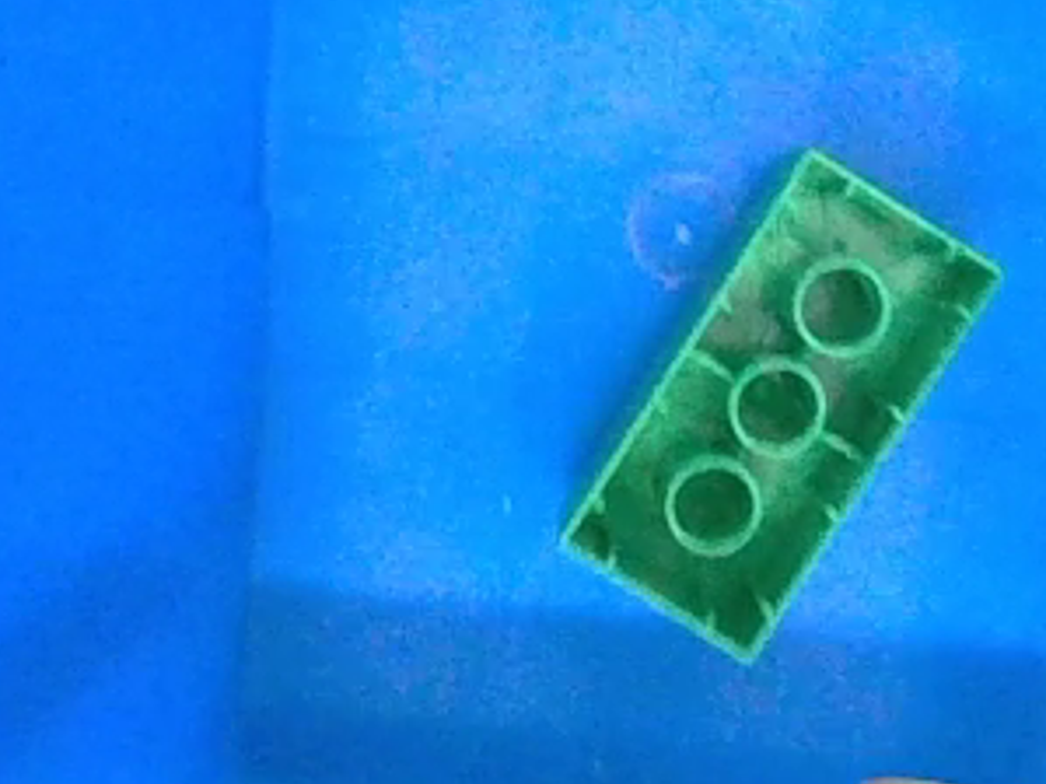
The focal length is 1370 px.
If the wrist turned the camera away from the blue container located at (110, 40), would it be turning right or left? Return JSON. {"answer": "right"}
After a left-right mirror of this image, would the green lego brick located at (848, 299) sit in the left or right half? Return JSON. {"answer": "left"}
